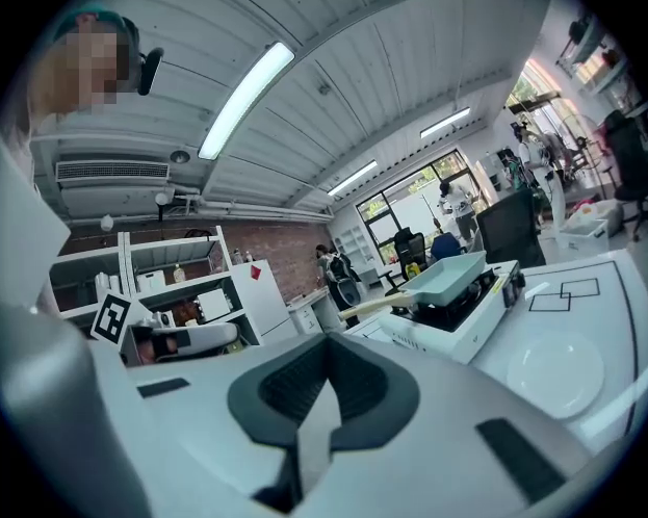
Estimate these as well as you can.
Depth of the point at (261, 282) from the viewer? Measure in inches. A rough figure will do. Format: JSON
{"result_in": 72}
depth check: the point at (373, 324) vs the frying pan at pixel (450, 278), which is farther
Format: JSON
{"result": "point at (373, 324)"}
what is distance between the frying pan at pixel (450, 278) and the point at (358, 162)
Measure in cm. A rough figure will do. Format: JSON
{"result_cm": 356}
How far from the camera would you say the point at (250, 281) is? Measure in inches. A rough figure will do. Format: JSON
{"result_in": 68}
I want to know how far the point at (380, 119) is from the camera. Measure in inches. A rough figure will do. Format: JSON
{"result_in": 79}
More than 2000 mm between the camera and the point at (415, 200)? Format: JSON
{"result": true}
